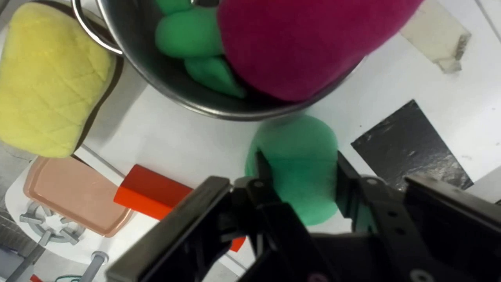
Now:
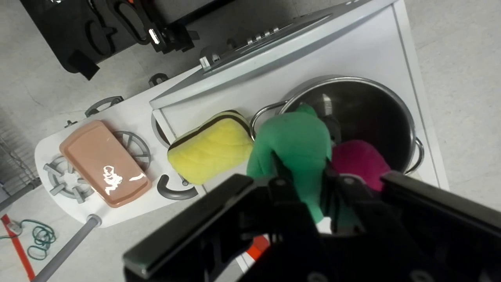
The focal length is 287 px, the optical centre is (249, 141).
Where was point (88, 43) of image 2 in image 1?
out of view
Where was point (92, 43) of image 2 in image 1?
out of view
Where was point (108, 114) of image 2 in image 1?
hidden
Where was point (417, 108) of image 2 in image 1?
out of view
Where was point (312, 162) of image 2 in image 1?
moved
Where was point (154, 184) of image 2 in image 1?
hidden
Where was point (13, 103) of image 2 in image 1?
out of view
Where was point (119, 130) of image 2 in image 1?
hidden
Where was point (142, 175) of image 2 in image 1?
hidden
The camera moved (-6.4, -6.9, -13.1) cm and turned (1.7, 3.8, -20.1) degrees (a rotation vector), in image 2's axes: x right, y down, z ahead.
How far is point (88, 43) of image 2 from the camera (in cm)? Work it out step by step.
Same point in image 1: out of view, so can't triangulate
Depth ≈ 40.5 cm
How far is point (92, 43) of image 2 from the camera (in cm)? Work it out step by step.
Same point in image 1: out of view, so can't triangulate
Depth ≈ 40.9 cm
